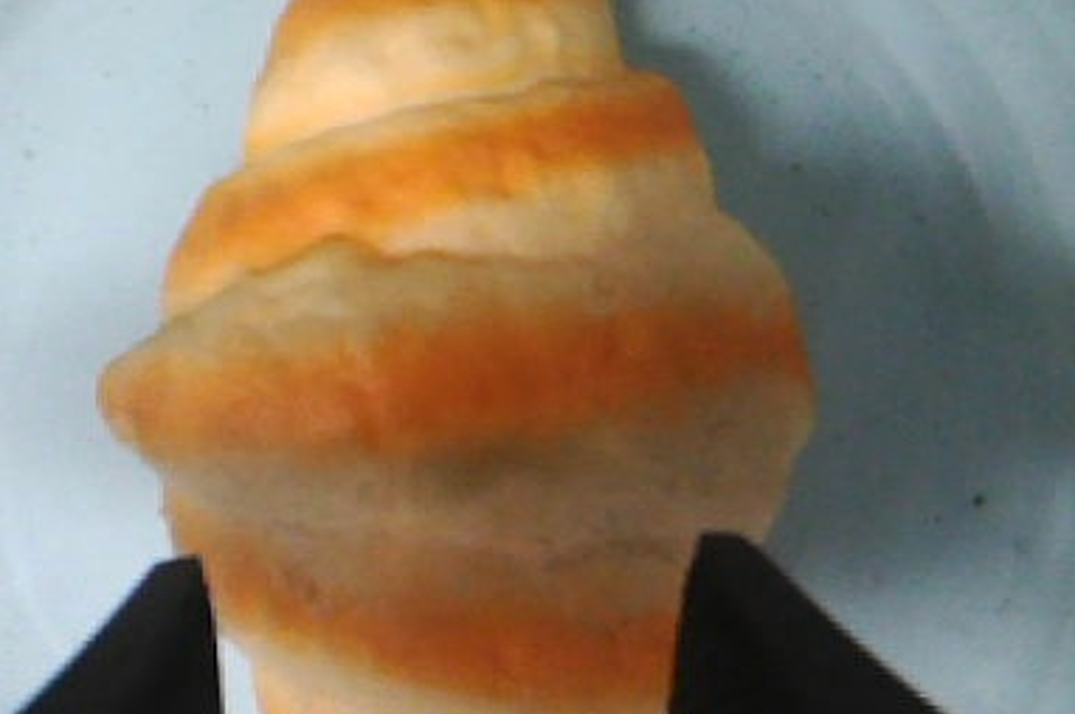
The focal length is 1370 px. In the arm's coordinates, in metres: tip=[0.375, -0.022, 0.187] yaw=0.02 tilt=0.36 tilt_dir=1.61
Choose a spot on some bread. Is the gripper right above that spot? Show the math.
Bread: at (451, 392)
Spot straight below the gripper: (466, 572)
Error right in the image ≈ -0.001 m
Error up in the image ≈ 0.020 m
Image right, in the arm's axes = (cos(yaw), sin(yaw)) = (cos(0.02), sin(0.02)) = (1.000, 0.020)
Image up, in the arm's axes = (-sin(yaw), cos(yaw)) = (-0.020, 1.000)
Move = error right × image right + error up × image up = -0.001 × (1.000, 0.020) + 0.020 × (-0.020, 1.000) = (-0.001, 0.020) m
Target = tip + move = (0.375, -0.022) + (-0.001, 0.020) = (0.374, -0.002) m
Length of the move = √((-0.001)² + 0.020²) = 0.02002 m
Lined up (within 0.02 m)? 0.02002 ≥ 0.02, so no
